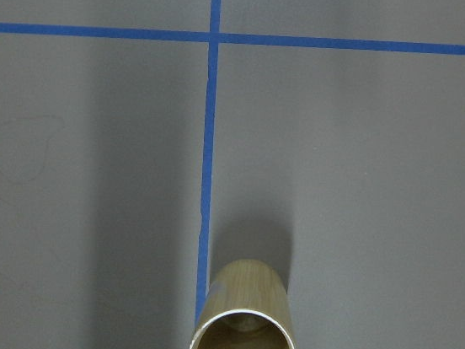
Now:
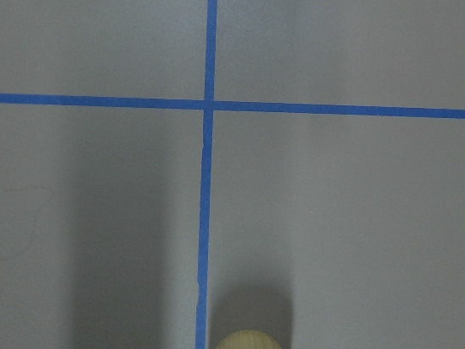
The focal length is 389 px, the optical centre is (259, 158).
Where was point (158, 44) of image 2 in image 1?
out of view
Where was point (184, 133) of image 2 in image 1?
[189, 66]
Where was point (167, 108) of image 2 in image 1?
[172, 40]
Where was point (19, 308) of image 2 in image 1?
[35, 228]
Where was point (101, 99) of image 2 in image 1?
[108, 29]
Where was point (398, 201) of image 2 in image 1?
[405, 141]
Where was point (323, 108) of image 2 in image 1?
[331, 42]
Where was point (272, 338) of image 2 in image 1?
[271, 268]
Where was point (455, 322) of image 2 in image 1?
[456, 264]
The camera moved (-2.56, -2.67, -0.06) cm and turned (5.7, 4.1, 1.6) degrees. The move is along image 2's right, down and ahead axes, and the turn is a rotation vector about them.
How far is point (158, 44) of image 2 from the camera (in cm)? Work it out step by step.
In image 1: out of view, so can't triangulate
Depth by eye: about 41.0 cm
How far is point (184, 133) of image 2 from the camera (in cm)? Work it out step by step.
In image 1: (189, 66)
Lens distortion: small
Without the rotation = (189, 66) rotated by (-5.7, -4.1, -1.6) degrees = (159, 107)
Shift in y = 107 - 133 = -26 px
Pixels from centre = 107 - 158 = -51 px
Depth = (focal length * move down - pixels from centre * move ahead) / shift = (389 * (-2.67) - (-51) * (-0.06)) / (-26) = (-1038.63 - 3.06) / (-26) = -1041.69 / (-26) = 40.1 cm
